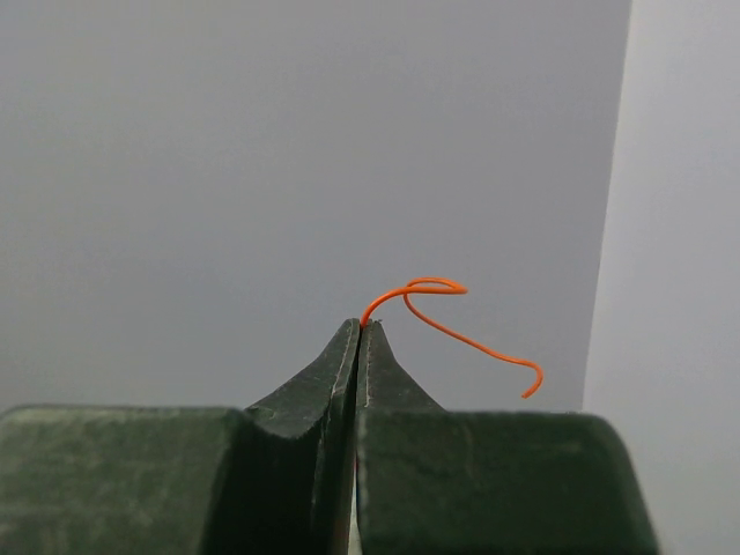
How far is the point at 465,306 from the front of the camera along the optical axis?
0.686 meters

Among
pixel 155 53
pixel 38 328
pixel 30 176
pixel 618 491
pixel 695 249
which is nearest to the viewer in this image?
pixel 618 491

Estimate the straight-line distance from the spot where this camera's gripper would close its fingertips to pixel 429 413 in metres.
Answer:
0.116

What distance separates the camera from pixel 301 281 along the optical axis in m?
0.655

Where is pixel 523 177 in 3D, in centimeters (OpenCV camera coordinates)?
(19.3, -13.1, 60.8)

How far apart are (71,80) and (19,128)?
0.310 ft

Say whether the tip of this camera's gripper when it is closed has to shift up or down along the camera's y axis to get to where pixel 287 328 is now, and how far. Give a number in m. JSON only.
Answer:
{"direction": "down", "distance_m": 0.063}

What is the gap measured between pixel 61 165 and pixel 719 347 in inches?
30.74

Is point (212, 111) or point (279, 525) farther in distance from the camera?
point (212, 111)

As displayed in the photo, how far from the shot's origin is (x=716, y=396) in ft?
1.494

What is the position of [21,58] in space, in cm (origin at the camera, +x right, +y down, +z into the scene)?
(-41.3, -25.0, 51.9)

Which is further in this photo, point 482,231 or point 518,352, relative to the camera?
point 518,352

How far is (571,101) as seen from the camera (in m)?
0.570

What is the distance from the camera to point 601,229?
0.643 meters

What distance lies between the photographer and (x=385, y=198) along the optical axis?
2.004 ft

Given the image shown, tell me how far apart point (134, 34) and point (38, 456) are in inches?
24.32

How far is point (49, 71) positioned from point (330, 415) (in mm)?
644

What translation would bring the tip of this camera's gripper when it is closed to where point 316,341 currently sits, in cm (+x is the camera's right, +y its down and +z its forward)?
(-9.1, 8.3, 54.9)

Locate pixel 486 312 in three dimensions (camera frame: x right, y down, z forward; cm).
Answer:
(16.3, 5.7, 69.2)

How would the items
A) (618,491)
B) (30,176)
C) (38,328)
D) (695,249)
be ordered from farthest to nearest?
(38,328)
(30,176)
(695,249)
(618,491)

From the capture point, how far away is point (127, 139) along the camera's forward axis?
56.2 cm

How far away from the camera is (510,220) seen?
0.632m

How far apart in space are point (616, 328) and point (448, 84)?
0.405 meters

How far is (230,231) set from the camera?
2.034 feet

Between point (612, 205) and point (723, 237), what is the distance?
19.5 cm

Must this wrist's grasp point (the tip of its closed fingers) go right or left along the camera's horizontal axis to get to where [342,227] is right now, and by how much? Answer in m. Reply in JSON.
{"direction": "left", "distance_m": 0.044}
